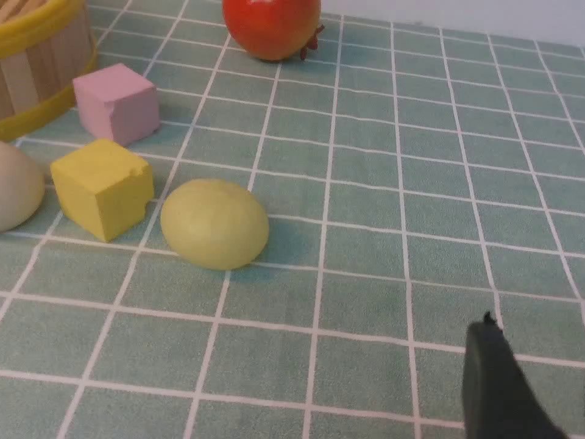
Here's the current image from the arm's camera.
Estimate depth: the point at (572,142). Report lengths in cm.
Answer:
I'd estimate 41.3 centimeters.
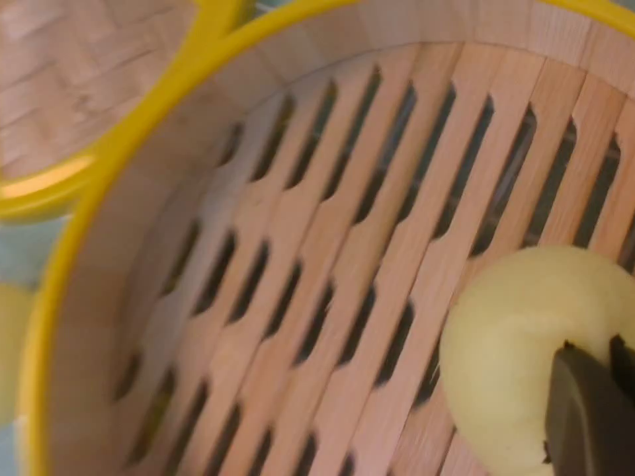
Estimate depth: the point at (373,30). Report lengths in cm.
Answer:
I'd estimate 20.9 centimeters.
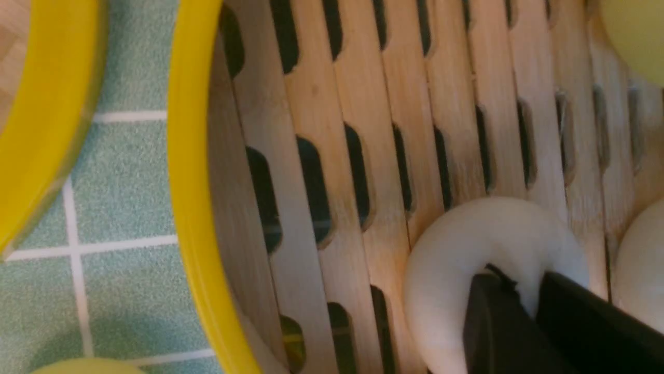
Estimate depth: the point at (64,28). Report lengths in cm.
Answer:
I'd estimate 12.0 centimeters.
